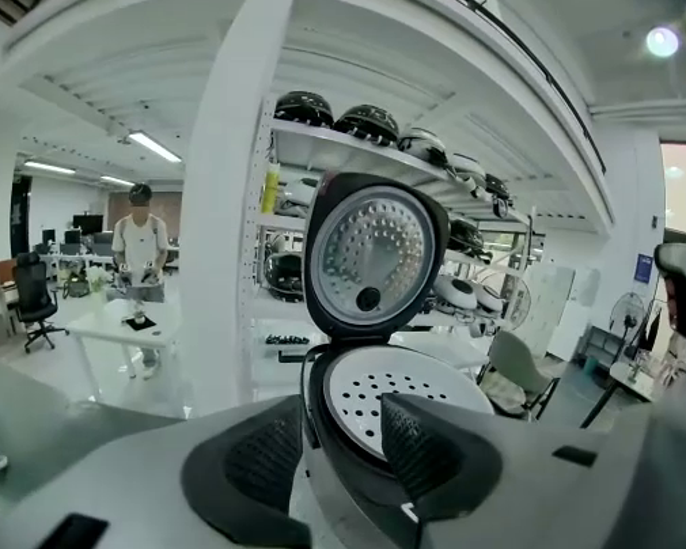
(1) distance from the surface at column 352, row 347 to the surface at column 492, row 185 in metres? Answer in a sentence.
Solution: A straight line from the surface at column 352, row 347 to the surface at column 492, row 185 would be 1.57 m long.
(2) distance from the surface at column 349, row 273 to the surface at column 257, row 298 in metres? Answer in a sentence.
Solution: A straight line from the surface at column 349, row 273 to the surface at column 257, row 298 would be 0.89 m long.
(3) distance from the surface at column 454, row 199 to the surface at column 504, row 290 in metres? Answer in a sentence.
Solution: A straight line from the surface at column 454, row 199 to the surface at column 504, row 290 would be 4.74 m long.
